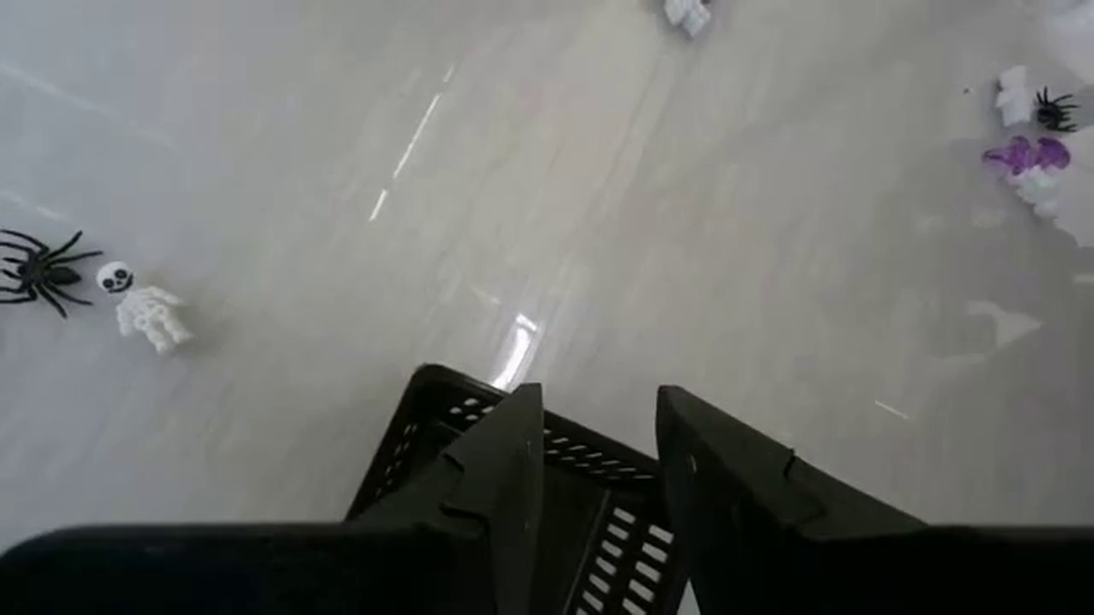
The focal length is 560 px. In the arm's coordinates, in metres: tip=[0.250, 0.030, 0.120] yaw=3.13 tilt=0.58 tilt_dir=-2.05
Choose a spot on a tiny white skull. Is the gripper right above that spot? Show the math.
Tiny white skull: at (115, 274)
Going straight down, the gripper lands at: (490, 407)
Gap right in the image ~ -0.132 m
Gap up in the image ~ 0.044 m
Image right, in the arm's axes = (cos(yaw), sin(yaw)) = (cos(3.13), sin(3.13)) = (-1.000, 0.012)
Image up, in the arm's axes = (-sin(yaw), cos(yaw)) = (-0.012, -1.000)
Move = gap right * image right + gap up * image up = -0.132 * (-1.000, 0.012) + 0.044 * (-0.012, -1.000) = (0.131, -0.046) m
New position = tip + move = (0.250, 0.030) + (0.131, -0.046) = (0.381, -0.016) m
Length of the move = sqrt(0.131**2 + (-0.046)**2) = 0.139 m
Lined up (within 0.02 m)? 0.139 >= 0.02, so no
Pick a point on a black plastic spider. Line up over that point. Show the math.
Black plastic spider: at (40, 274)
Going straight down, the gripper lands at: (490, 407)
Gap right in the image ~ -0.158 m
Gap up in the image ~ 0.044 m
Image right, in the arm's axes = (cos(yaw), sin(yaw)) = (cos(3.13), sin(3.13)) = (-1.000, 0.012)
Image up, in the arm's axes = (-sin(yaw), cos(yaw)) = (-0.012, -1.000)
Move = gap right * image right + gap up * image up = -0.158 * (-1.000, 0.012) + 0.044 * (-0.012, -1.000) = (0.157, -0.046) m
New position = tip + move = (0.250, 0.030) + (0.157, -0.046) = (0.407, -0.016) m
Length of the move = sqrt(0.157**2 + (-0.046)**2) = 0.164 m
Lined up before the move (within 0.02 m)? 0.164 >= 0.02, so no
